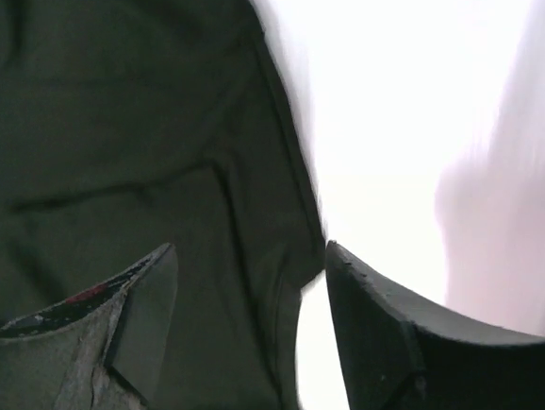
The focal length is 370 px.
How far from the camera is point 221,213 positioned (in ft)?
0.795

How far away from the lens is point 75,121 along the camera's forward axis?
0.758 ft

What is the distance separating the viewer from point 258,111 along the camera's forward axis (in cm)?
21.9

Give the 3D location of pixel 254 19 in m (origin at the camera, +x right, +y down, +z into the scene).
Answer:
(-0.010, -0.104, 0.204)

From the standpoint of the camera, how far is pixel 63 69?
22.2 centimetres

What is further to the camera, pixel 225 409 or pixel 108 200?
pixel 225 409

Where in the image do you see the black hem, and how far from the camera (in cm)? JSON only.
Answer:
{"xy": [291, 160], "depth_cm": 22.8}

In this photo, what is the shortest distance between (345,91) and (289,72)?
3.5 centimetres

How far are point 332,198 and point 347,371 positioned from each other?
0.133 metres

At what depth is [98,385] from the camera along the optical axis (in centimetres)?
7.2

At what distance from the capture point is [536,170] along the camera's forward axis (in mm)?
218

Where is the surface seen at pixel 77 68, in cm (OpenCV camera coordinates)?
(-12.0, -8.4, 22.1)

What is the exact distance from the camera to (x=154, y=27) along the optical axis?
0.208 m

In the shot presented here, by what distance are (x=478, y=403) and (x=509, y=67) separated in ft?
0.675

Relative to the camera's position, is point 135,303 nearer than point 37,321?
No

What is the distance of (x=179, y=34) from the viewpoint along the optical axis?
20.8 cm

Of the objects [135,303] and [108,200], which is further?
[108,200]

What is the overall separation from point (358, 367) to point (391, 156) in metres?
0.150
